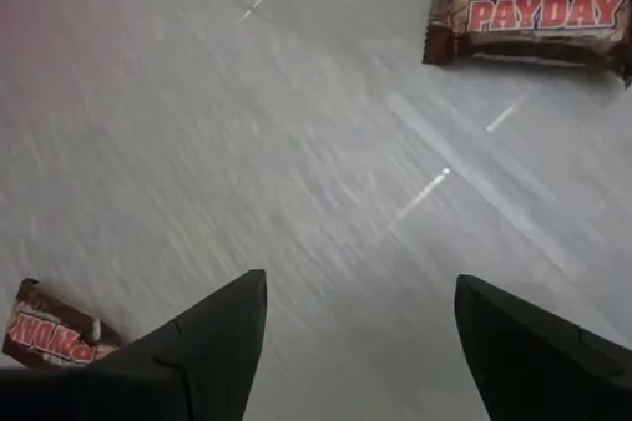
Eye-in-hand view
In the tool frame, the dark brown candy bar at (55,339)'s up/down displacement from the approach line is 6.6 centimeters down.
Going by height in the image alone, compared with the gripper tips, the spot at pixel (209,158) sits higher.
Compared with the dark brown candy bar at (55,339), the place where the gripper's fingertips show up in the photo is higher.
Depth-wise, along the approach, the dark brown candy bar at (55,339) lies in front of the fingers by 6.4 centimeters.
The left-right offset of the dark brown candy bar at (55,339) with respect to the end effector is 14.1 centimeters to the left.
